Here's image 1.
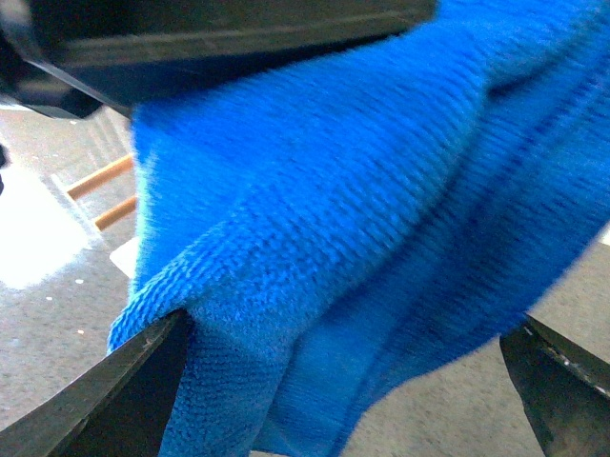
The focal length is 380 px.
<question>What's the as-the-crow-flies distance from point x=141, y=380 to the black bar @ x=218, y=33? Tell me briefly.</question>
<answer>~2.8 inches</answer>
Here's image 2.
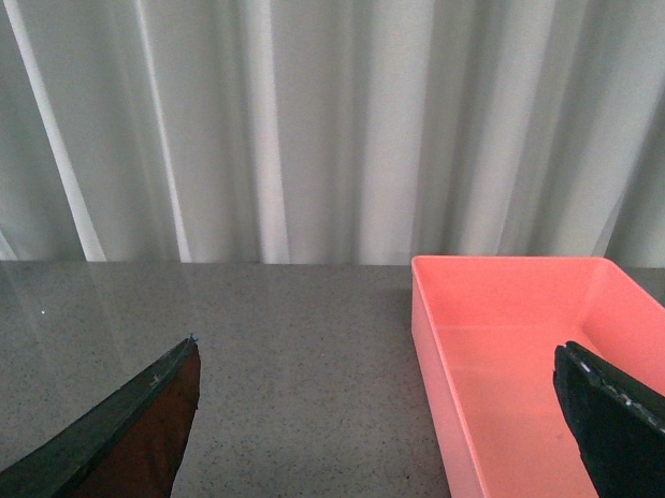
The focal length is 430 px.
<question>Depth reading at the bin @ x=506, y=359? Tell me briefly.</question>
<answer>19.7 inches from the camera.</answer>
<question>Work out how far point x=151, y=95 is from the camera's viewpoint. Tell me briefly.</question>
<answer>Roughly 23.0 inches.</answer>
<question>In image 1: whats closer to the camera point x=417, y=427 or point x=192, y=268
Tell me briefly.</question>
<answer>Closer: point x=192, y=268</answer>
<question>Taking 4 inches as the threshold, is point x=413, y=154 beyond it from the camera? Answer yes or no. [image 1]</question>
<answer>No</answer>
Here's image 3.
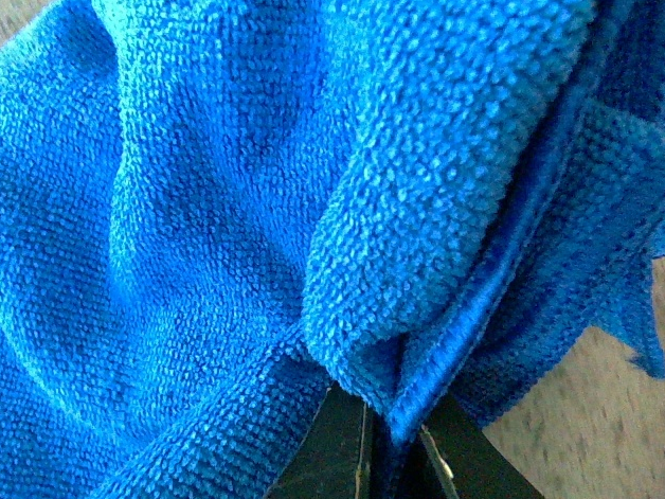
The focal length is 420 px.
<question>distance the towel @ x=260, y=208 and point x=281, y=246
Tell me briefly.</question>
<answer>The distance is about 0.4 inches.</answer>
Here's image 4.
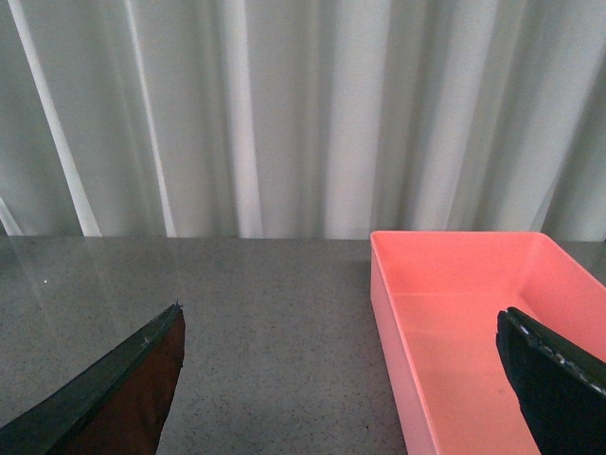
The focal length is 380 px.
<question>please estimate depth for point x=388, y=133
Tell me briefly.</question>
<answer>24.7 inches.</answer>
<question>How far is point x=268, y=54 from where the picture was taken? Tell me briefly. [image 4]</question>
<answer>Looks like 21.7 inches.</answer>
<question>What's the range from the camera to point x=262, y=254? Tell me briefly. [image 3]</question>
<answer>I'd say 3.7 inches.</answer>
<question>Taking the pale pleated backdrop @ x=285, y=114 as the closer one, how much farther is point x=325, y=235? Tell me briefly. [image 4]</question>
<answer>Around 4.9 inches, I think.</answer>
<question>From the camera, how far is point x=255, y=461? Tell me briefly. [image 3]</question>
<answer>The camera is 3.0 inches from point x=255, y=461.</answer>
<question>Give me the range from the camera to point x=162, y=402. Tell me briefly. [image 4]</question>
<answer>3.5 inches or so.</answer>
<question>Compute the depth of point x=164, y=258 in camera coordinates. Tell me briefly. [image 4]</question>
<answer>Estimated at 25.4 inches.</answer>
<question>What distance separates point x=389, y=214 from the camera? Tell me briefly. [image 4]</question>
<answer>Around 28.3 inches.</answer>
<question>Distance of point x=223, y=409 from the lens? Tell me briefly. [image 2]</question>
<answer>Roughly 17.3 inches from the viewpoint.</answer>
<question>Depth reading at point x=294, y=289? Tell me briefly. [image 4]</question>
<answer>I'd say 22.4 inches.</answer>
